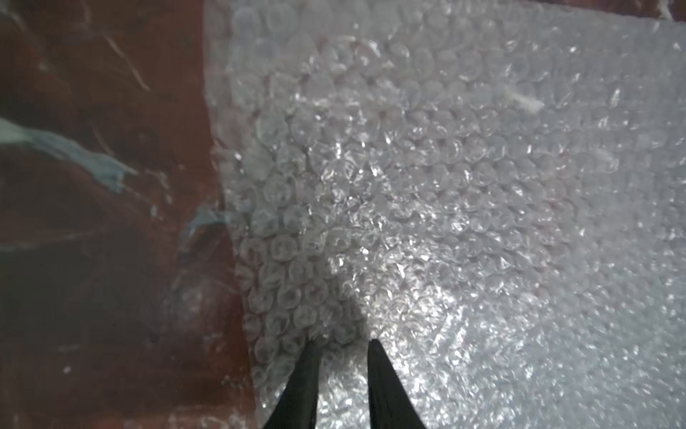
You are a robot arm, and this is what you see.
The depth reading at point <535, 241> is 0.109 meters.
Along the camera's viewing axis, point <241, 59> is 0.077 meters out.
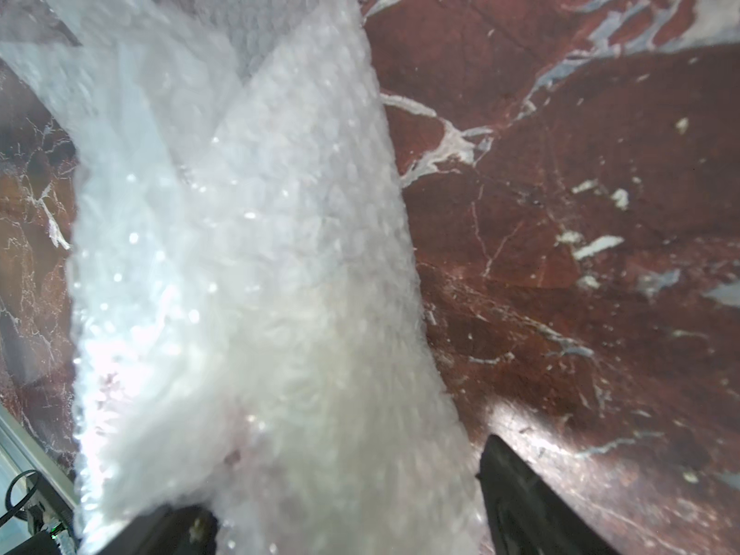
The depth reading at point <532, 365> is 0.114 meters.
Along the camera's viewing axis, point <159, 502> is 0.067 meters out.
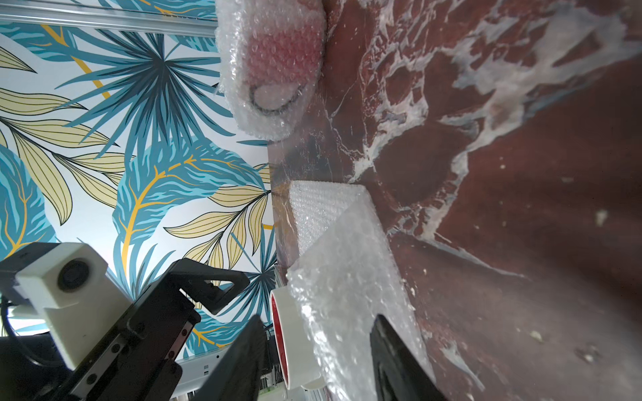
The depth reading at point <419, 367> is 0.067 meters.
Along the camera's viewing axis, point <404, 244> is 0.160 meters out.
